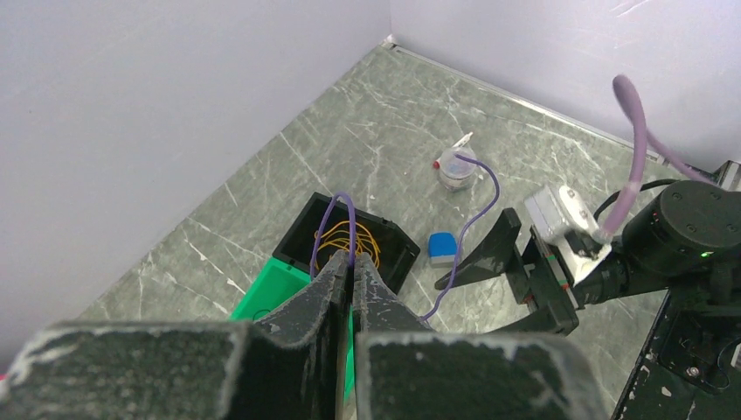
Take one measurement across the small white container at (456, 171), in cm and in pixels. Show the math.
Physical size ≈ 7.3 cm
Opposite edges: (457, 147), (457, 190)
Apparent size = 190 − 147 = 43 px
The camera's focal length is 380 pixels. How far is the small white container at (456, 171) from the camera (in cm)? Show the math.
Depth = focal length × physical size / apparent size = 380 × 7.3 / 43 = 64.5 cm
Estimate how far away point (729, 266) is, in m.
0.30
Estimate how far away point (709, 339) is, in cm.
48.9
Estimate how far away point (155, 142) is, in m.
0.57
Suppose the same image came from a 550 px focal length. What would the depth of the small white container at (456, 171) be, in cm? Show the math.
Depth = focal length × physical size / apparent size = 550 × 7.3 / 43 = 93.4 cm
